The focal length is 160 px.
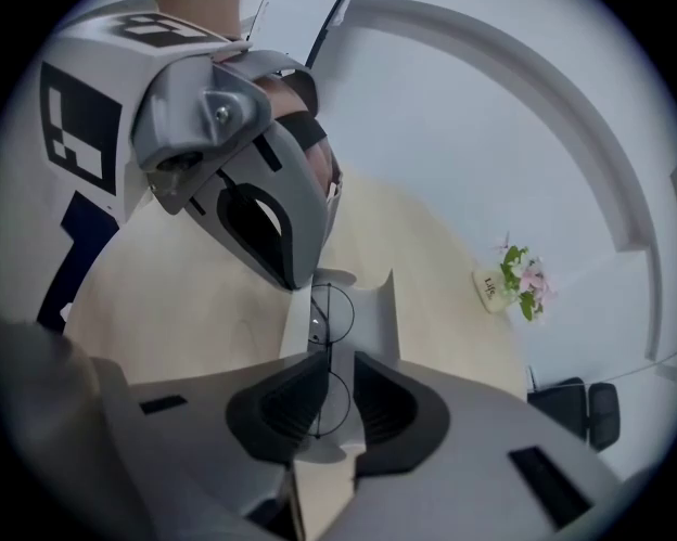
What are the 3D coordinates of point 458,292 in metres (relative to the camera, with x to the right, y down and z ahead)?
(0.242, 0.044, 0.286)

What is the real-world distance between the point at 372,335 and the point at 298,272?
0.099m

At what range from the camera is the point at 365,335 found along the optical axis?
0.517 feet

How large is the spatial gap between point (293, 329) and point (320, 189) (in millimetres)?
104

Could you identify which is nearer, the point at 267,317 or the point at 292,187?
the point at 292,187

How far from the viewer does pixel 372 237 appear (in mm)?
244

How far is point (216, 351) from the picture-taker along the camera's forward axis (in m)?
0.104

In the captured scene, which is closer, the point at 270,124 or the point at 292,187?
the point at 270,124

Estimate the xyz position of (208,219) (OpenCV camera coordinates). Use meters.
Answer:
(-0.096, -0.038, 0.099)

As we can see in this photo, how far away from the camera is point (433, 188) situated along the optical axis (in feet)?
1.734

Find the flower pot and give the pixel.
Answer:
[515,282]

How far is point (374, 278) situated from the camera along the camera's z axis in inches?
8.13

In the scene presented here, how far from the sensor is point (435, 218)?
0.420 m

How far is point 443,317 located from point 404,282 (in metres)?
0.092

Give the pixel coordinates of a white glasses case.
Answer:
[377,312]

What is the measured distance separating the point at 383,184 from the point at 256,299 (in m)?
0.382

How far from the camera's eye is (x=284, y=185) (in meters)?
0.082

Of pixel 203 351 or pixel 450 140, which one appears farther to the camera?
pixel 450 140

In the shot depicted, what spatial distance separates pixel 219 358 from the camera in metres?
0.102
